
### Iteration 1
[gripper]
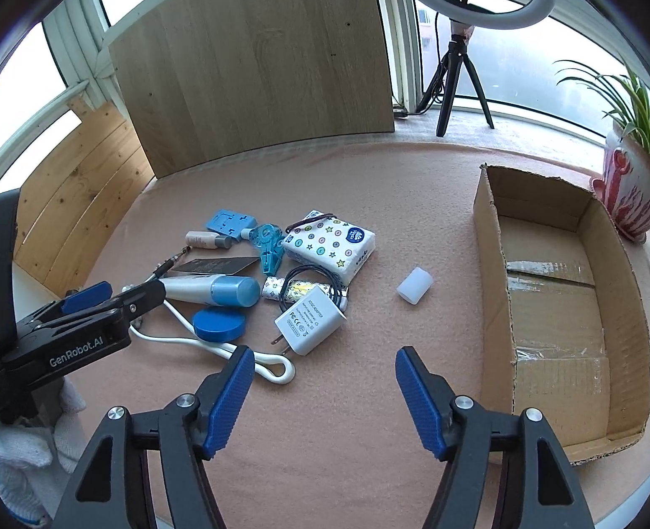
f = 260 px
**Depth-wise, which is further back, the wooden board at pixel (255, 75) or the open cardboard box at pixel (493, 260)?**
The wooden board.

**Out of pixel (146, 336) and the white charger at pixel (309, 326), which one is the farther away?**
Pixel (146, 336).

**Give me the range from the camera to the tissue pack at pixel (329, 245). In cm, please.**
23.3cm.

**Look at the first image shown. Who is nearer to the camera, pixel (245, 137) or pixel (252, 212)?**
Pixel (252, 212).

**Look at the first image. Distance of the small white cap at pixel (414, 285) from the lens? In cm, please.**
21.2cm.


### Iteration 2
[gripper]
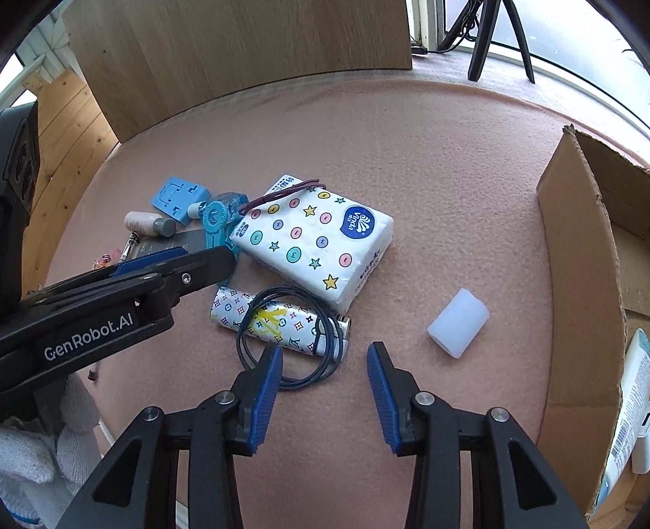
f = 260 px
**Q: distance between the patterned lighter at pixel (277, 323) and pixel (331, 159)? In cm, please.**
12.8cm.

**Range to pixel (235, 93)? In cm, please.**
30.1cm.

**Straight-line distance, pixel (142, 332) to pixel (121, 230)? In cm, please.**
21.7cm.


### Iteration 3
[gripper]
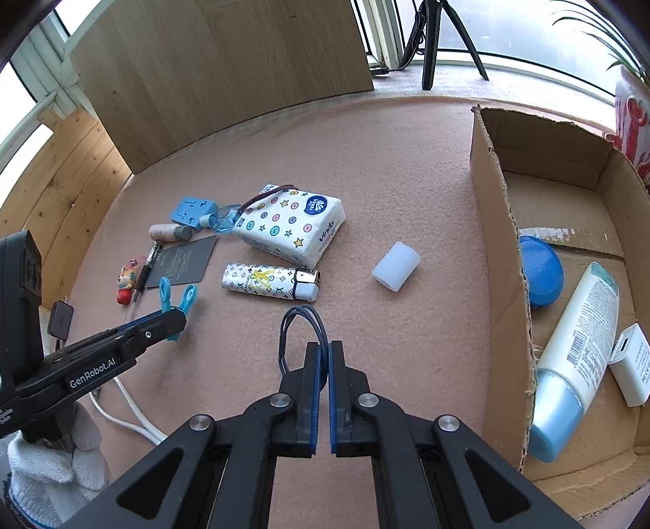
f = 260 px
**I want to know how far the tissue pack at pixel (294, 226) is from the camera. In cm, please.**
17.9cm.


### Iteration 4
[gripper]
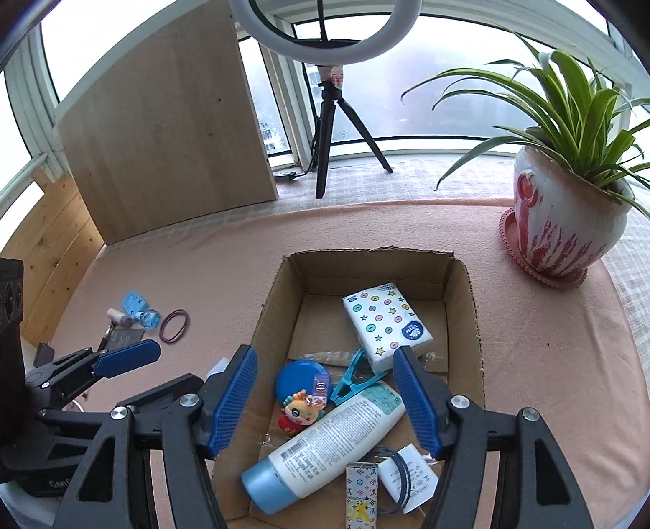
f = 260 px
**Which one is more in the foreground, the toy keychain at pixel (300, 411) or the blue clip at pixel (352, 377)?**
The toy keychain.

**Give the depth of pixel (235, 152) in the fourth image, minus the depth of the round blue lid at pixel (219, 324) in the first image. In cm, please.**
18.8cm.

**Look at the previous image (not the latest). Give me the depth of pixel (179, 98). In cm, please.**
34.0cm.

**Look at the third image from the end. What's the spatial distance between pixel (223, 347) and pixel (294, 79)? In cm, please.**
32.9cm.

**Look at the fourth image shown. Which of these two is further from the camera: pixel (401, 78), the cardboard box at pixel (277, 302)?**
Pixel (401, 78).

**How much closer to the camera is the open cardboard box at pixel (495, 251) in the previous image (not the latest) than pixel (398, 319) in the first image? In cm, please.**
7.9cm.

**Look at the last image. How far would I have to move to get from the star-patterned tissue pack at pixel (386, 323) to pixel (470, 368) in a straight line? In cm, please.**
8.1cm.

